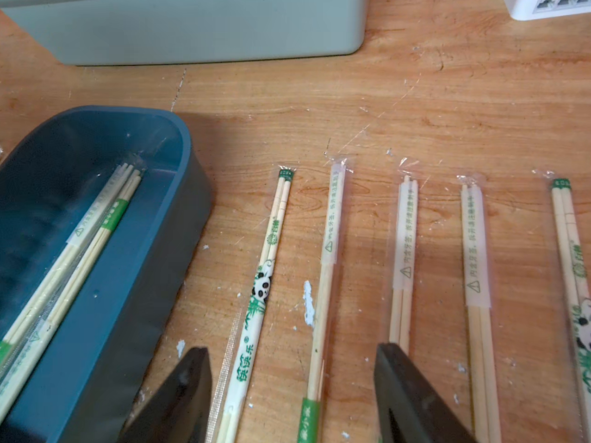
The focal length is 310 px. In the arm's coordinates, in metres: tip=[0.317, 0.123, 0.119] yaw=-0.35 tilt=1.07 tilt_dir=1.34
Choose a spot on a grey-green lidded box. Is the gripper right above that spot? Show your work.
Grey-green lidded box: pixel (194, 19)
Spot straight below the gripper: (333, 385)
Gap right in the picture: about -0.110 m
Gap up in the picture: about 0.284 m
Picture right, in the arm's axes = (cos(yaw), sin(yaw)) = (cos(-0.35), sin(-0.35)) = (0.939, -0.343)
Picture up, in the arm's axes = (-sin(yaw), cos(yaw)) = (0.343, 0.939)
Move = gap right * picture right + gap up * picture up = -0.110 * (0.939, -0.343) + 0.284 * (0.343, 0.939) = (-0.006, 0.304) m
Target = tip + move = (0.317, 0.123) + (-0.006, 0.304) = (0.311, 0.427) m
Distance to move = sqrt((-0.006)^2 + 0.304^2) = 0.304 m
Lined up (within 0.02 m)? 0.304 >= 0.02, so no
